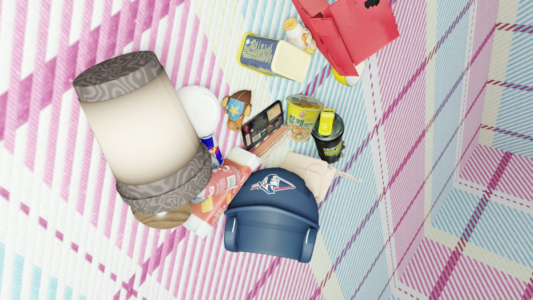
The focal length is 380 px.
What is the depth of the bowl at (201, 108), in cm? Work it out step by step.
Opposite edges: (188, 85), (212, 133)
True size ≈ 10.6 cm
Size in the image = √((212 − 188)² + (133 − 85)²) = 54 px
Distance = focal length × true size / size in the image = 380 × 10.6 / 54 = 74.6 cm
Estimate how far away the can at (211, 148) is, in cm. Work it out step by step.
Opposite edges: (207, 135), (219, 165)
True size ≈ 7.1 cm
Size in the image = √((219 − 207)² + (165 − 135)²) = 32 px
Distance = focal length × true size / size in the image = 380 × 7.1 / 32 = 84.3 cm
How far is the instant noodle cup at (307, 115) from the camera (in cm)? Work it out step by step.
Opposite edges: (303, 94), (303, 142)
True size ≈ 12.7 cm
Size in the image = 142 − 94 = 48 px
Distance = focal length × true size / size in the image = 380 × 12.7 / 48 = 100.5 cm
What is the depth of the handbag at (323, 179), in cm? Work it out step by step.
Opposite edges: (279, 166), (362, 181)
True size ≈ 24.0 cm
Size in the image = √((362 − 279)² + (181 − 166)²) = 84 px
Distance = focal length × true size / size in the image = 380 × 24.0 / 84 = 108.6 cm
